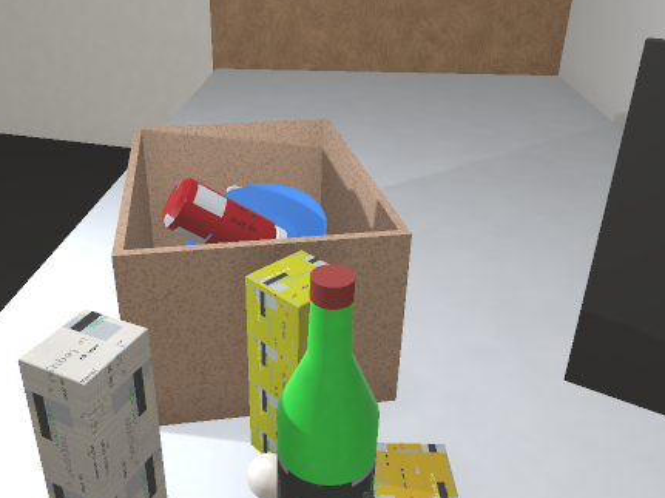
**Okay, how far behind point 133,403 does the ball seen at 263,477 sit? Round it. Tell me briefly.**
It's 10 cm deeper.

**At what distance from the camera does the jar seen at 213,216 appear? Round it. Tell me briefly.**
Roughly 66 cm from the viewpoint.

**Given point 42,427 and point 637,298, return the one farther from the camera. Tell me briefly.**
The more distant is point 637,298.

**Where along the depth axis is the bottle seen at 326,446, counting from the camera? Round it. Tell me briefly.**
It's about 45 cm away.

**So how far is the jar seen at 213,216 from the ball seen at 263,477? Round it. Tell me briefly.**
Roughly 26 cm in a straight line.

**Which object lies further away from the lens, point 644,104 or point 563,204? Tell me briefly.**
Point 563,204, by depth.

